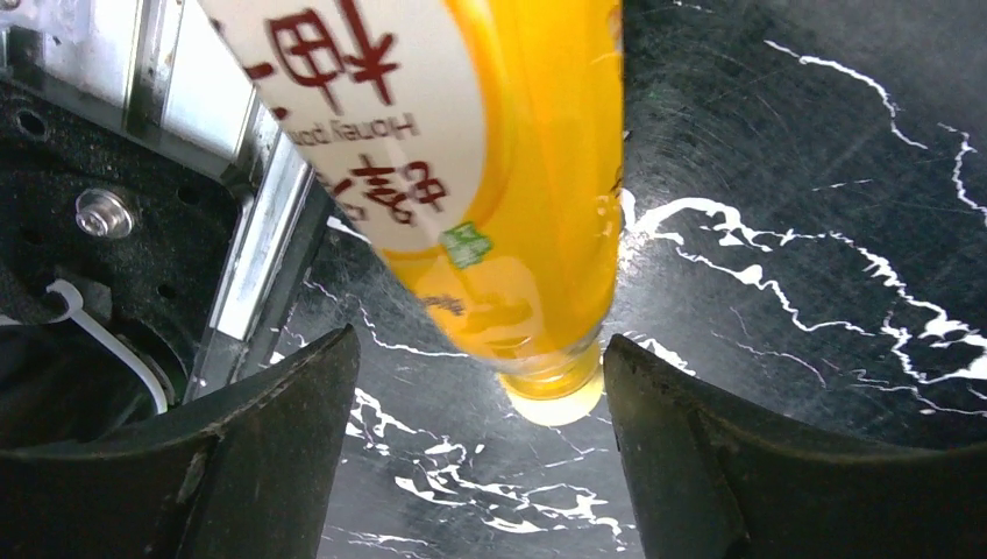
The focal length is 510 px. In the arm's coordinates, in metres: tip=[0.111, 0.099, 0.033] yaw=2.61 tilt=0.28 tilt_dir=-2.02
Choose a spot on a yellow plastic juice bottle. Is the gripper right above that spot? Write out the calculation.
Yellow plastic juice bottle: pixel (444, 101)
Where the gripper would land: (480, 302)
Gap right in the picture ≈ -0.001 m
Gap up in the picture ≈ 0.083 m
Picture right, in the arm's axes = (cos(yaw), sin(yaw)) = (cos(2.61), sin(2.61)) = (-0.862, 0.507)
Picture up, in the arm's axes = (-sin(yaw), cos(yaw)) = (-0.507, -0.862)
Move = gap right × picture right + gap up × picture up = -0.001 × (-0.862, 0.507) + 0.083 × (-0.507, -0.862) = (-0.041, -0.072) m
New position = tip + move = (0.111, 0.099) + (-0.041, -0.072) = (0.070, 0.027) m
Distance to move = √((-0.041)² + (-0.072)²) = 0.083 m
Lined up (within 0.02 m)? 0.083 ≥ 0.02, so no
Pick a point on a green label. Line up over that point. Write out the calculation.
Green label: pixel (463, 241)
Where the gripper would land: (480, 302)
Gap right in the picture ≈ 0.000 m
Gap up in the picture ≈ 0.059 m
Picture right, in the arm's axes = (cos(yaw), sin(yaw)) = (cos(2.61), sin(2.61)) = (-0.862, 0.507)
Picture up, in the arm's axes = (-sin(yaw), cos(yaw)) = (-0.507, -0.862)
Move = gap right × picture right + gap up × picture up = 0.000 × (-0.862, 0.507) + 0.059 × (-0.507, -0.862) = (-0.030, -0.051) m
New position = tip + move = (0.111, 0.099) + (-0.030, -0.051) = (0.081, 0.048) m
Distance to move = √((-0.030)² + (-0.051)²) = 0.059 m
Lined up to begin with (within 0.02 m)? 0.059 ≥ 0.02, so no
